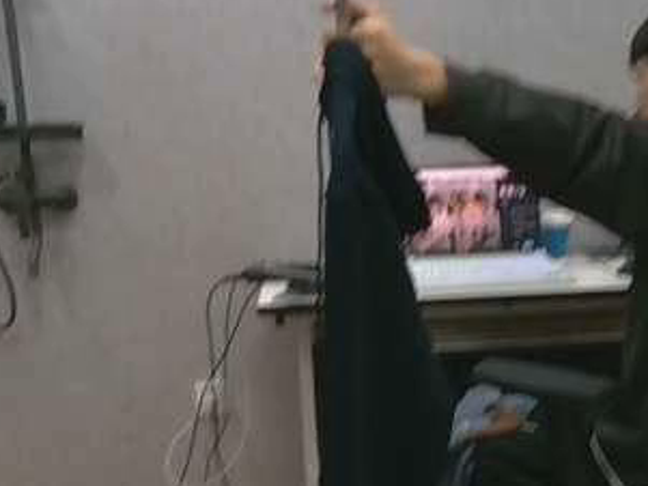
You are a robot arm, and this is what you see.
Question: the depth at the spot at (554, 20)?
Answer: around 2.18 m

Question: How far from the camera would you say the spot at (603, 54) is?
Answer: around 2.19 m

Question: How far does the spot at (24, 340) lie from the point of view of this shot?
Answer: around 2.25 m

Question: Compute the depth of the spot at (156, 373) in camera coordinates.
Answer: around 2.27 m

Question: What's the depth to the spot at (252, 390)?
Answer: around 2.27 m

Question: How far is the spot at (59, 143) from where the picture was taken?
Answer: around 2.20 m

